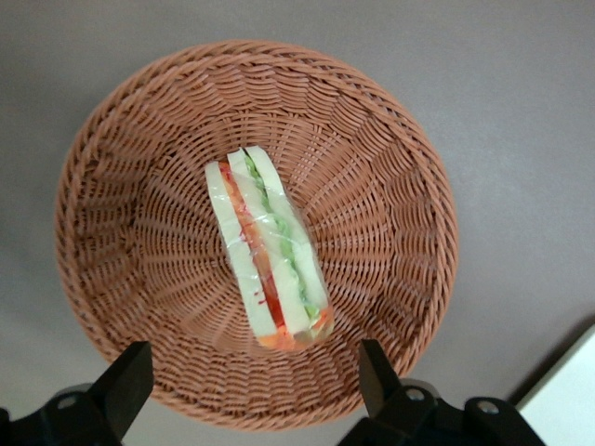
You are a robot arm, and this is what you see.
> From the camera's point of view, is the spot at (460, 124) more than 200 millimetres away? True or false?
true
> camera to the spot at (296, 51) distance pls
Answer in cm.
The camera is 22.5 centimetres from the spot at (296, 51).
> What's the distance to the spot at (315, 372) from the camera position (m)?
It's roughly 0.310 metres from the lens.
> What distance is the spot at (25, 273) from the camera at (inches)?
Its depth is about 13.1 inches.
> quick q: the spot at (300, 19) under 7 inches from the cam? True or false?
false
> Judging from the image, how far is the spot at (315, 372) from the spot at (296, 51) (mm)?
Close to 250 millimetres.
